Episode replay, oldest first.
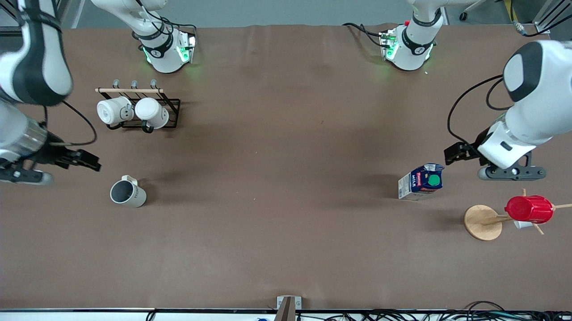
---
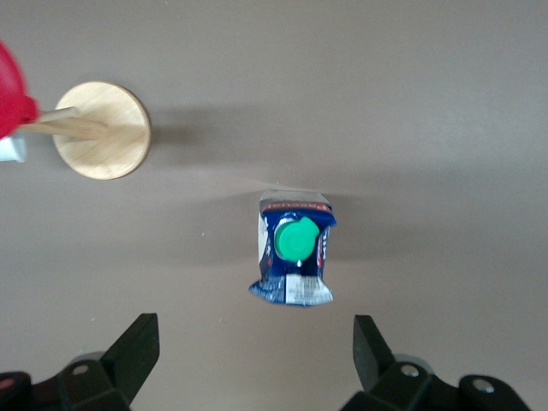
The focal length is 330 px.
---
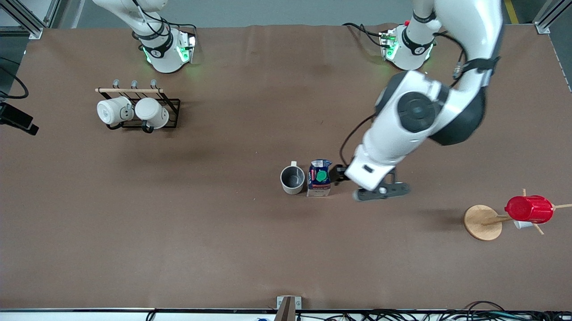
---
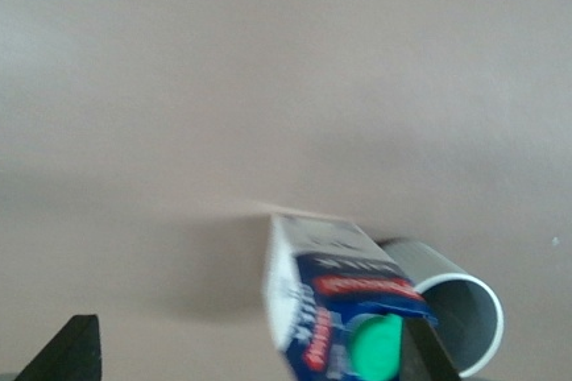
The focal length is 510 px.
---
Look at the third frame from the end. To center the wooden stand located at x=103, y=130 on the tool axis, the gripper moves 0.211 m to the left and 0.139 m up.
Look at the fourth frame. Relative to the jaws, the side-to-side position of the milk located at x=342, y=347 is 0.041 m to the right.
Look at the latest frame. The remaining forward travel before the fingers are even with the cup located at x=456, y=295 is 0.252 m.
